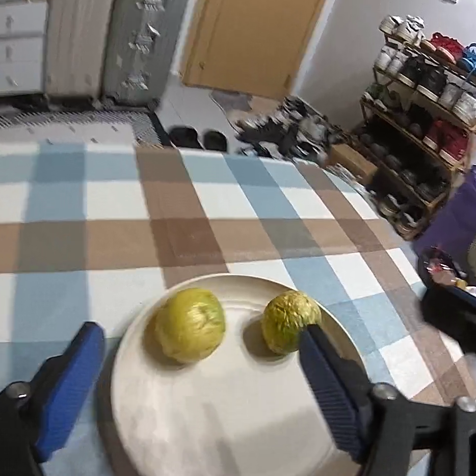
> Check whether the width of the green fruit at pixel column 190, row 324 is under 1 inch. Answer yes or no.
no
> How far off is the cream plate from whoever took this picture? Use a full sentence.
In camera coordinates, the cream plate has a depth of 7.2 inches.
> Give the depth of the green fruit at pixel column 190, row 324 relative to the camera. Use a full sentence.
The z-distance from the camera to the green fruit at pixel column 190, row 324 is 7.4 inches.
